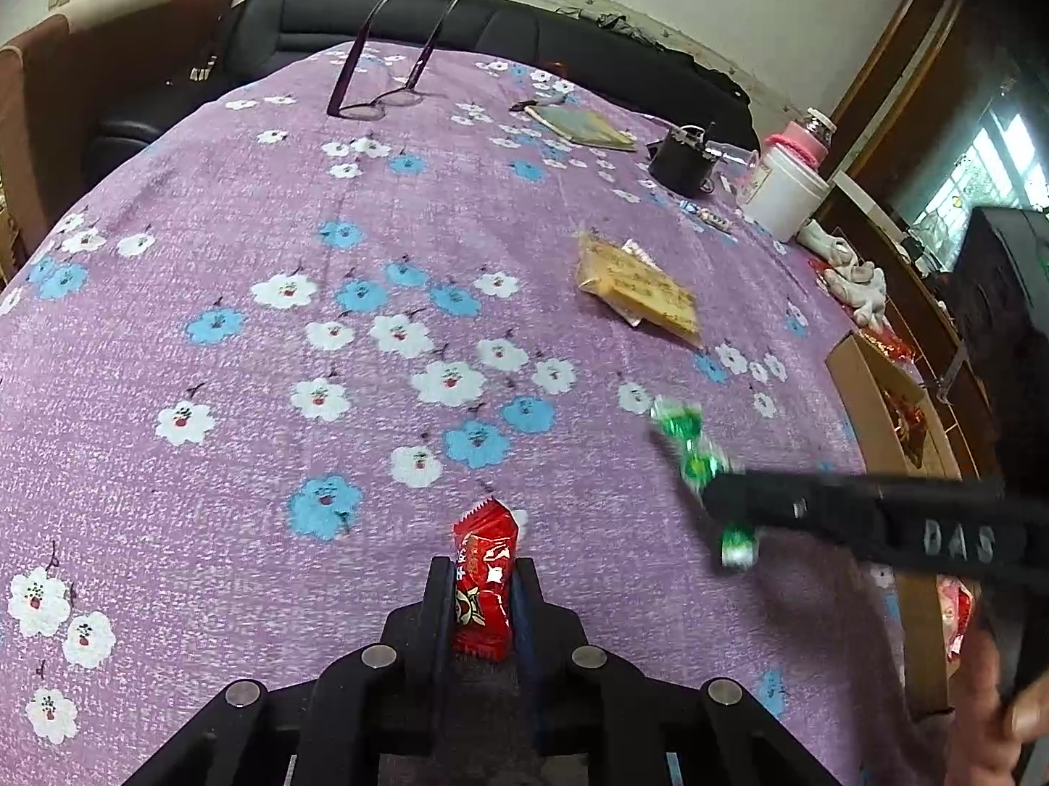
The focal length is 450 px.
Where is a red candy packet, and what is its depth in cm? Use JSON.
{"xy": [485, 571], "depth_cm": 11.0}
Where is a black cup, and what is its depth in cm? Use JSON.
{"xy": [685, 161], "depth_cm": 33.4}
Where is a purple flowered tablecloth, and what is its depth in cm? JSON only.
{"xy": [194, 359], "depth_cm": 13.9}
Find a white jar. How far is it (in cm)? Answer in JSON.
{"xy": [785, 186], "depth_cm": 34.9}
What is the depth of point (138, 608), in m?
0.095
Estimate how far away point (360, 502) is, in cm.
13.5
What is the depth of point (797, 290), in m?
0.335
